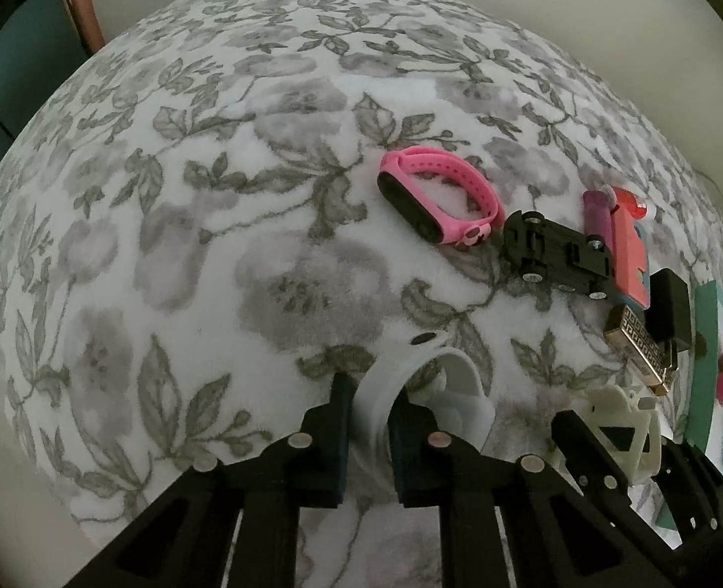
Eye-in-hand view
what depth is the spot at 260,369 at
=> 5.0 inches
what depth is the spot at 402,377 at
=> 3.9 inches
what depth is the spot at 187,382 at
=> 4.8 inches
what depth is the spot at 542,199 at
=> 6.6 inches
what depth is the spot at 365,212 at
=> 6.0 inches
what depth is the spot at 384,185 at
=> 5.8 inches
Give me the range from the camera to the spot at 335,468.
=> 2.7 inches
